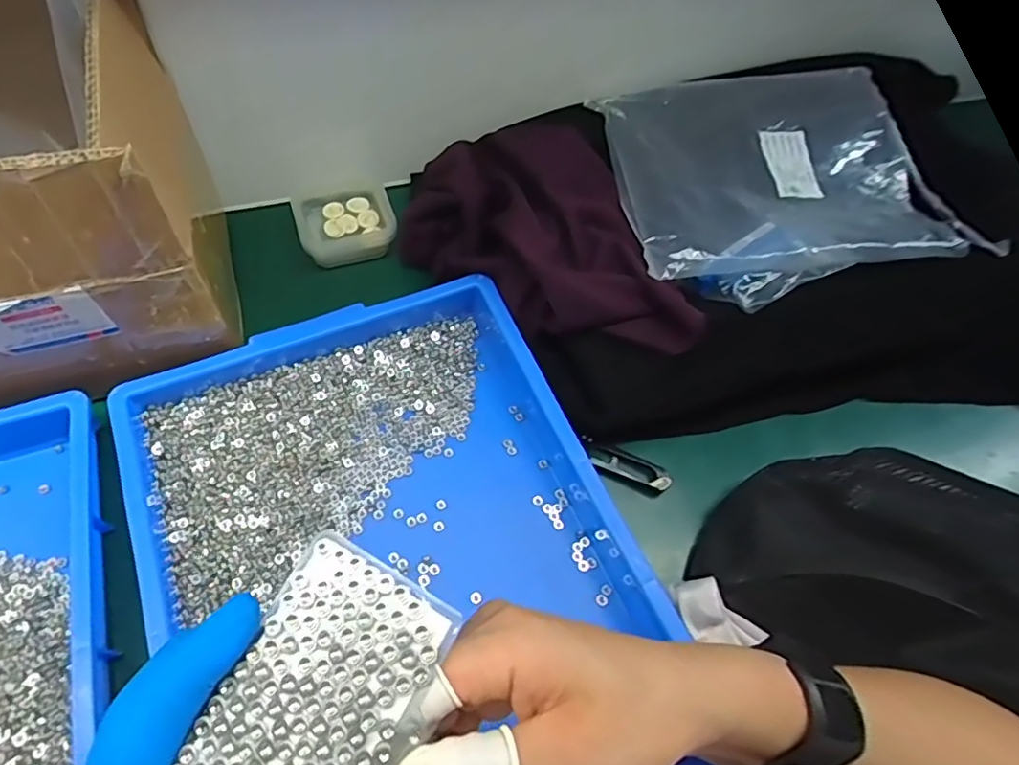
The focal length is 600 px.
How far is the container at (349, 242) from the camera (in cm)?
54.2
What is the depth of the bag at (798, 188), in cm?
49.5
